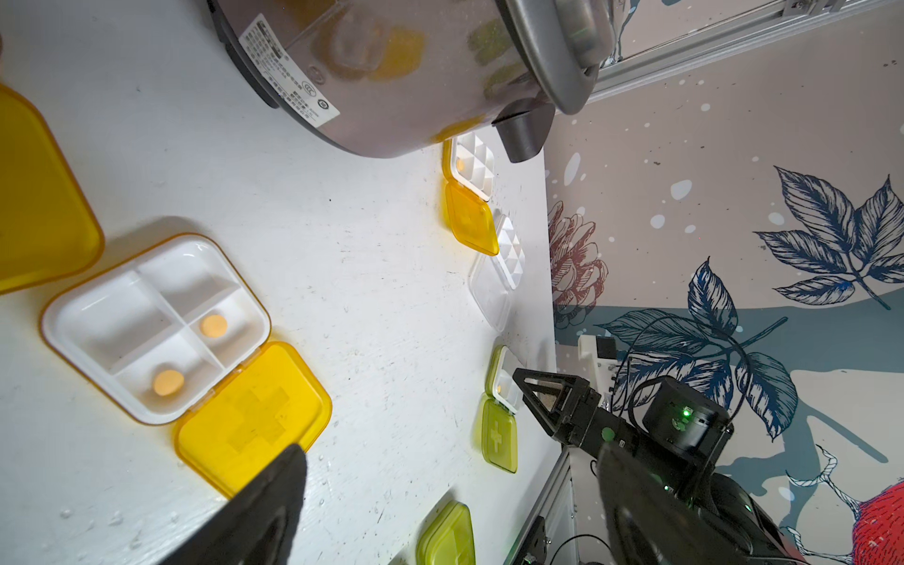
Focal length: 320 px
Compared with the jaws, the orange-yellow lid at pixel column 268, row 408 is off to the left.
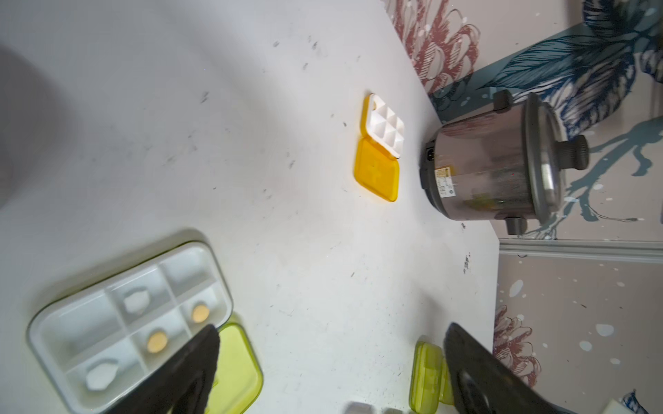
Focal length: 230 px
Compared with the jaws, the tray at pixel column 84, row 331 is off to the left.
